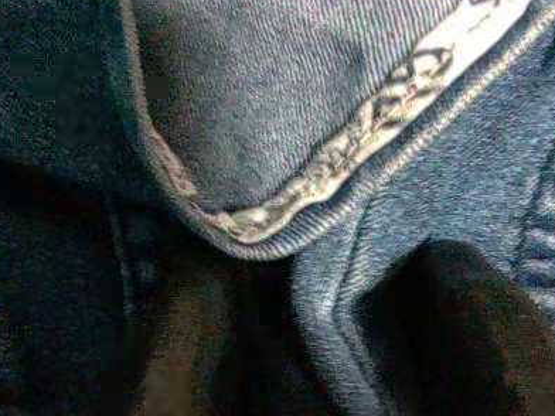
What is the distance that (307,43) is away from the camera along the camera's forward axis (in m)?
0.079

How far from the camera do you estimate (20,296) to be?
8.5 cm

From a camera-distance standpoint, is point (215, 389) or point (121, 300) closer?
point (215, 389)

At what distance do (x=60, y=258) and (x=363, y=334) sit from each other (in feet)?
0.153

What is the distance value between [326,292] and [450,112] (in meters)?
0.029

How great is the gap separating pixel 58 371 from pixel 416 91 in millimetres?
65

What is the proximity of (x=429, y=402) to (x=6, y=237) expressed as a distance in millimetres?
66

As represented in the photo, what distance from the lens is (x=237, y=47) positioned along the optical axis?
0.264 ft

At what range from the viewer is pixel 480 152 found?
0.292 ft

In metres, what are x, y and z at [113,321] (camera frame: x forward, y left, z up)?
(0.086, 0.024, -0.017)

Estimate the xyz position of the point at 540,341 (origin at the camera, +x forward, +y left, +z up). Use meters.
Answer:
(0.063, -0.029, -0.015)

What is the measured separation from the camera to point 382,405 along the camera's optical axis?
8.1cm

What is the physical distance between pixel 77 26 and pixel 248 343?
50 millimetres

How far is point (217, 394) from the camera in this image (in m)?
0.062

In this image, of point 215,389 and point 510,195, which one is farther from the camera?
point 510,195

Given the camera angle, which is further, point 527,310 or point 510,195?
point 510,195

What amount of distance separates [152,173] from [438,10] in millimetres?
45

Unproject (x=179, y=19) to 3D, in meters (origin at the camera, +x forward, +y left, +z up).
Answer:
(0.080, 0.014, 0.027)

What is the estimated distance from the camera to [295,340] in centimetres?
8.2

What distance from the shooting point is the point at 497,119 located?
0.089 metres

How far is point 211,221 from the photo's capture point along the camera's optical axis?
79 millimetres
